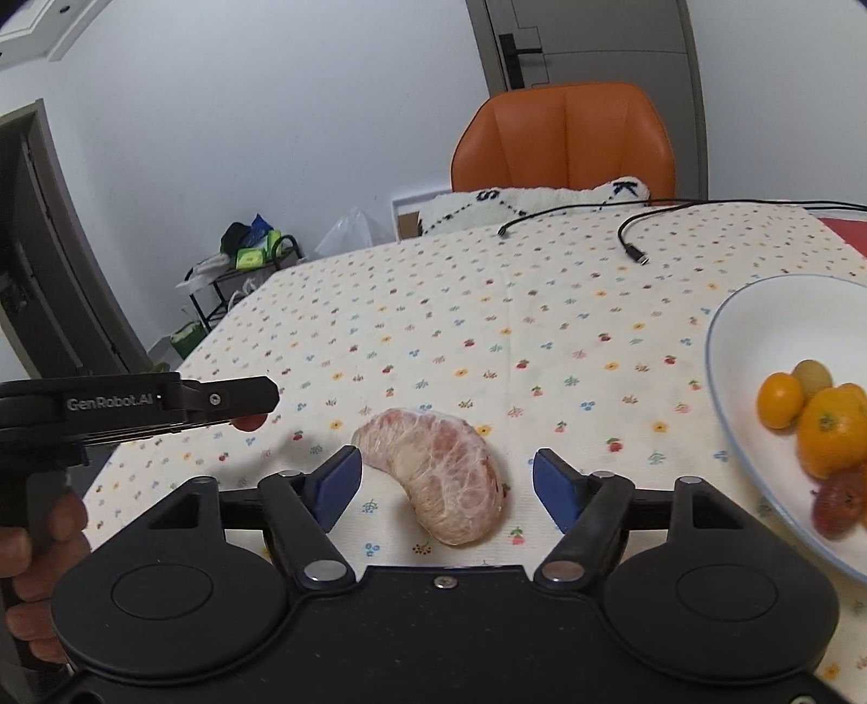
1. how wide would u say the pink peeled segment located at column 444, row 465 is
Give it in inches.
1.6 in
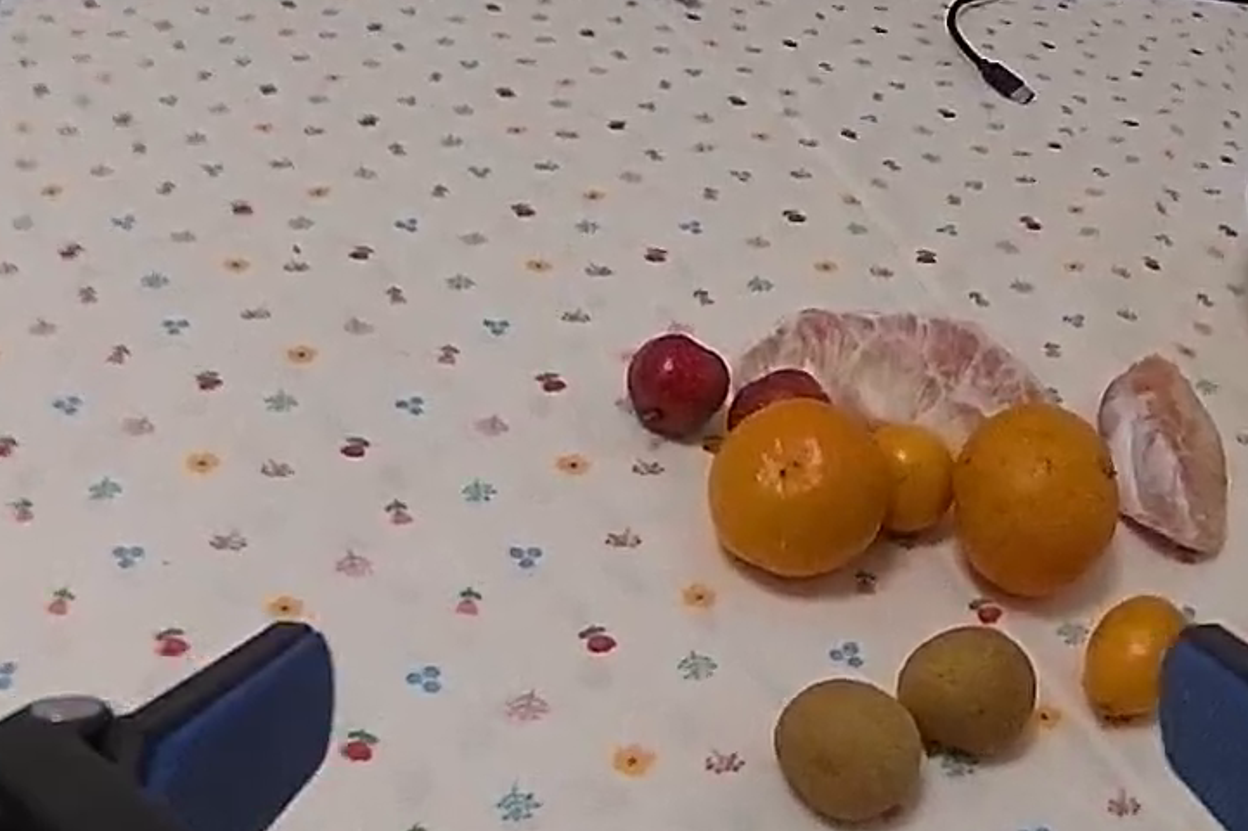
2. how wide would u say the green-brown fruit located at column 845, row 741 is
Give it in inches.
1.0 in
